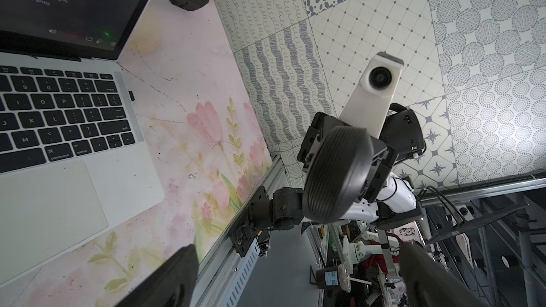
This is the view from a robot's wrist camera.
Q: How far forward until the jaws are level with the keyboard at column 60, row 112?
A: Around 17.8 cm.
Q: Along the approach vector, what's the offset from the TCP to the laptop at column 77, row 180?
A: Around 14.3 cm.
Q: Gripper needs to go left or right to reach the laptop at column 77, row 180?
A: Left.
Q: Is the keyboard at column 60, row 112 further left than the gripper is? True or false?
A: True.
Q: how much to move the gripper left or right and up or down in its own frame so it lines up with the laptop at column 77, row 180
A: 26.2 cm to the left, then 7.1 cm down.
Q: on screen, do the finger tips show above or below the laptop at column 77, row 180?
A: Below.
